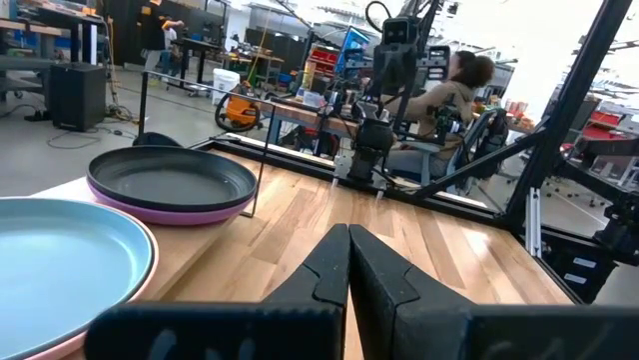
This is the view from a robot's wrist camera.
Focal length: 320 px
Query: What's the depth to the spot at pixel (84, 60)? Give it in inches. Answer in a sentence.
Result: The spot at pixel (84, 60) lies at roughly 142 inches from the camera.
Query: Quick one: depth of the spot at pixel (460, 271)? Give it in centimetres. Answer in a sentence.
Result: Seen from the camera, the spot at pixel (460, 271) lies at a depth of 52 centimetres.
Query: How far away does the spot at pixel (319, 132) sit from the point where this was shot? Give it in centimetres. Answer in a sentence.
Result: Measured from the camera, the spot at pixel (319, 132) is 180 centimetres away.
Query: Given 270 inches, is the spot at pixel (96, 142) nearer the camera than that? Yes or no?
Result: yes
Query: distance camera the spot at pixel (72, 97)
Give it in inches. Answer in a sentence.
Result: Relative to the camera, the spot at pixel (72, 97) sits at a depth of 113 inches.
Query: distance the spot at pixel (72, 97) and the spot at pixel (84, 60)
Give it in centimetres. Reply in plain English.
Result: Straight-line distance, the spot at pixel (72, 97) to the spot at pixel (84, 60): 105 centimetres.
